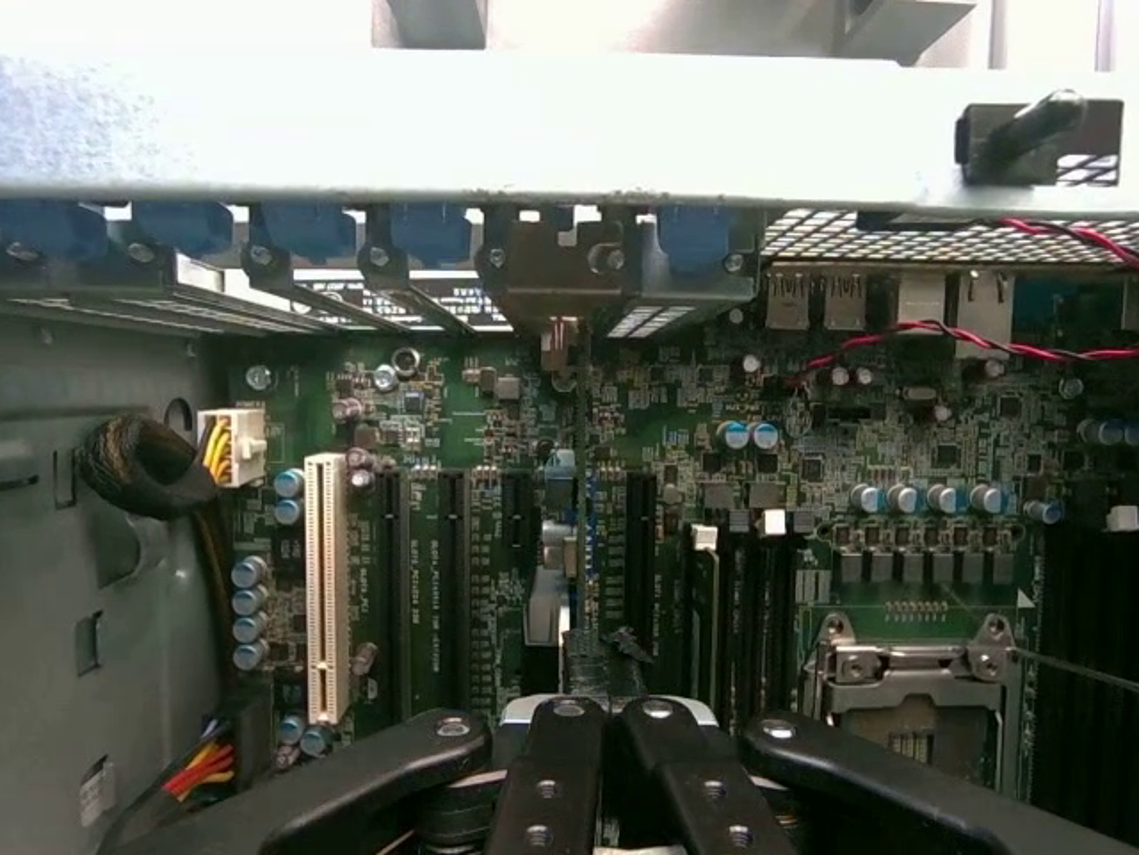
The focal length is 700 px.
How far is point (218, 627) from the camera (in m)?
0.234
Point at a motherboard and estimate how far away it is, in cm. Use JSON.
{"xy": [718, 515], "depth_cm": 23.4}
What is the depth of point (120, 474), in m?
0.167
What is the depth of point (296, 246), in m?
0.111
